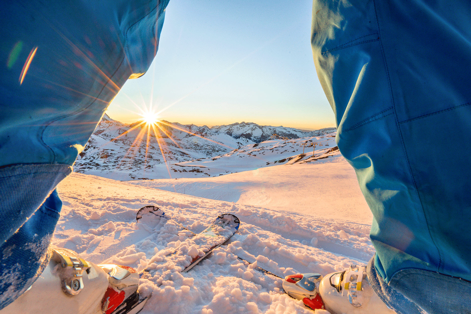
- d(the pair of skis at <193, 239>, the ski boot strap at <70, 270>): 34.9 cm
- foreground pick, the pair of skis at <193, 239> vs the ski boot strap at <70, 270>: the ski boot strap
